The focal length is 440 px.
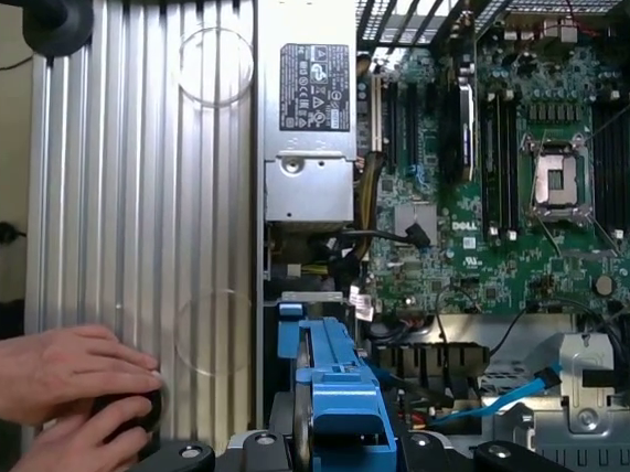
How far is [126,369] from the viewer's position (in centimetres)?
40.6

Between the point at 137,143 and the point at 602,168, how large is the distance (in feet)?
1.68

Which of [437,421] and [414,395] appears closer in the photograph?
[414,395]

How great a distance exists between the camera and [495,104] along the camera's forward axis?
451 mm

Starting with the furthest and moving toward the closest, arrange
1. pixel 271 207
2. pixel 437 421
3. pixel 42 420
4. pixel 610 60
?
pixel 610 60 > pixel 42 420 > pixel 437 421 > pixel 271 207

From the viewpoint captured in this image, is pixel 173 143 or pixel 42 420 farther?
pixel 173 143

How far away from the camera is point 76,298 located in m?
0.46

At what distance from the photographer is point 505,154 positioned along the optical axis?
470 millimetres

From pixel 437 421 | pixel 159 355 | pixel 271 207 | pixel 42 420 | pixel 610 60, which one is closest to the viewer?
pixel 271 207

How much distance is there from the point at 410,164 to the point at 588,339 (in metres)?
0.23

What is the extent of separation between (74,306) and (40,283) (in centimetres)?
4.5

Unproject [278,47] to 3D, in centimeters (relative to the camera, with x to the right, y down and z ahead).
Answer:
(-2.6, -13.5, 31.3)

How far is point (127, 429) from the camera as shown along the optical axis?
397 millimetres

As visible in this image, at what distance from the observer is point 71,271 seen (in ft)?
1.50

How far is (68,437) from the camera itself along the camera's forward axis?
360 millimetres

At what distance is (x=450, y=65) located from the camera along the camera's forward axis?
0.46 meters

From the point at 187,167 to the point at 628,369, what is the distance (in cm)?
46.7

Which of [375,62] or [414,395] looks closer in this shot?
[414,395]

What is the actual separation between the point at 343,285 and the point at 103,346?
239 mm

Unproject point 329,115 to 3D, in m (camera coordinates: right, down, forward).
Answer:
(0.010, -0.086, 0.312)

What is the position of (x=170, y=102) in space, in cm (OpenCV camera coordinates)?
(-16.1, -14.9, 47.9)

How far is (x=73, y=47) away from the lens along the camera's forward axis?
18.49 inches

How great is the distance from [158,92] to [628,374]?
0.54m
